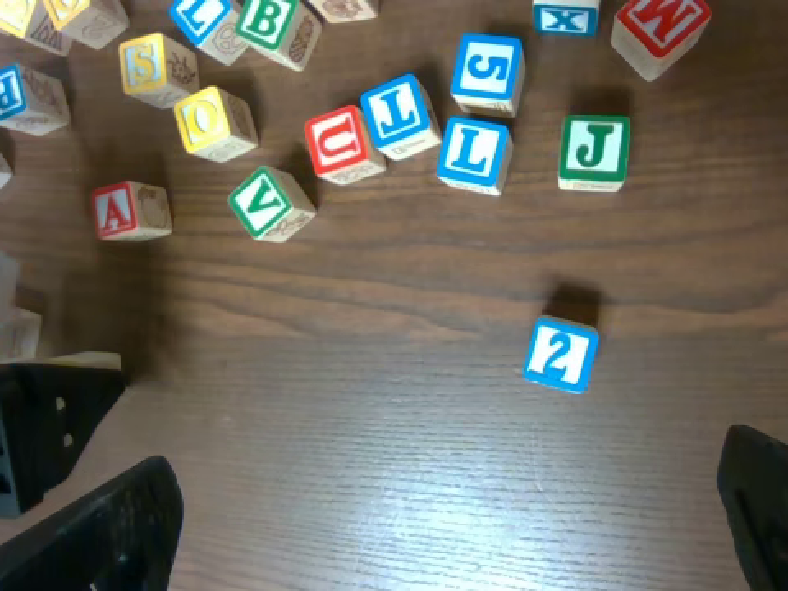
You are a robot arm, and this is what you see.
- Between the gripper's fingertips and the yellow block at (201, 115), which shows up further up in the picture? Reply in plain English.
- In the picture, the yellow block at (201, 115) appears further up.
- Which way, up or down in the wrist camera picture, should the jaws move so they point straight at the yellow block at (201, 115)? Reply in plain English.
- Direction: up.
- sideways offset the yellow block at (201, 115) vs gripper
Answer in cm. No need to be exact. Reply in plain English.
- Something like 13 centimeters left.
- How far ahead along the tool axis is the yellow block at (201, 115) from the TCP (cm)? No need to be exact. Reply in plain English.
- Estimated 23 centimeters.
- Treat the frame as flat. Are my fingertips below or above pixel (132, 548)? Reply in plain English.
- In the frame, the fingertips are above pixel (132, 548).
